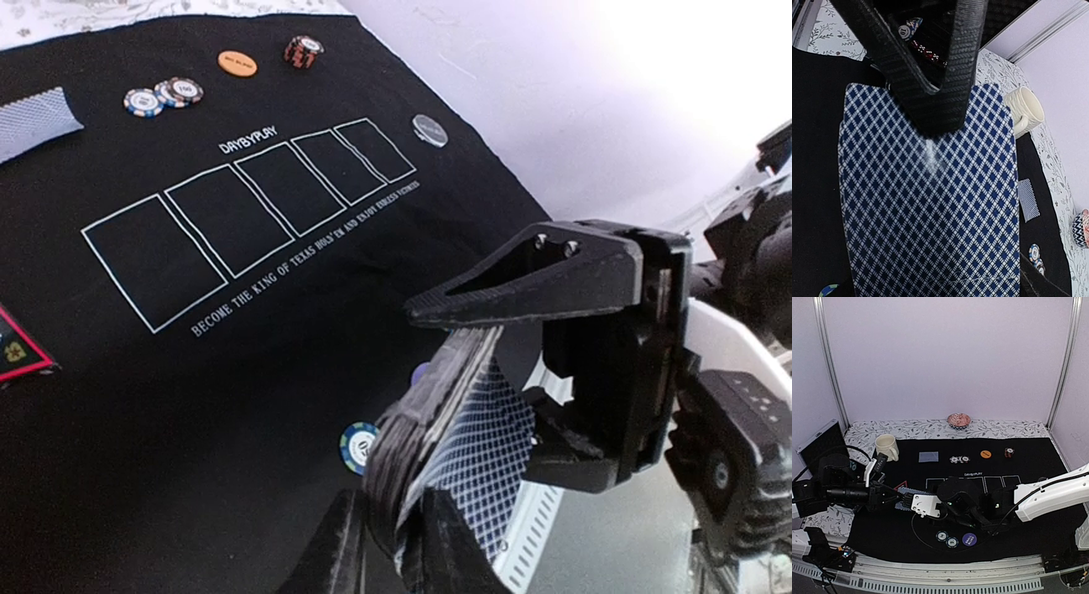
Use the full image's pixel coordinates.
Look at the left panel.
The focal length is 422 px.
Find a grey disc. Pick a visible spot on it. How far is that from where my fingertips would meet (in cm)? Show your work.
Where the fingertips would meet: at (395, 505), depth ~ 9.4 cm
Grey disc: at (432, 129), depth ~ 59.1 cm
Forward = object depth - fingertip depth = 59.1 - 9.4 = 49.7 cm
Right of the fingertips ~ 5.6 cm
Down from the fingertips ~ -29.2 cm
Distance = sqrt(forward**2 + right**2 + down**2) = sqrt(49.7**2 + 5.6**2 + (-29.2)**2) = 57.9 cm
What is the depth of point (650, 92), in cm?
56.4
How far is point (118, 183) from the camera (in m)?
0.273
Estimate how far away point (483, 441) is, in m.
0.123
